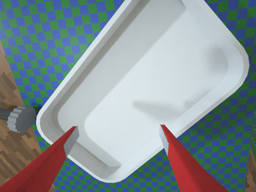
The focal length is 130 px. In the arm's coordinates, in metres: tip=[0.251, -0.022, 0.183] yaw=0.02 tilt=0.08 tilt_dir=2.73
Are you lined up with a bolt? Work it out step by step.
Bolt: pixel (18, 118)
Where the gripper would land: (127, 97)
Offset right in the picture ≈ -0.180 m
Offset up in the picture ≈ -0.024 m
Picture right, in the arm's axes = (cos(yaw), sin(yaw)) = (cos(0.02), sin(0.02)) = (1.000, 0.020)
Picture up, in the arm's axes = (-sin(yaw), cos(yaw)) = (-0.020, 1.000)
Move = offset right × picture right + offset up × picture up = -0.180 × (1.000, 0.020) + (-0.024) × (-0.020, 1.000) = (-0.180, -0.028) m
Target = tip + move = (0.251, -0.022) + (-0.180, -0.028) = (0.071, -0.050) m
Distance to move = √((-0.180)² + (-0.028)²) = 0.182 m
Lined up (within 0.02 m)? 0.182 ≥ 0.02, so no
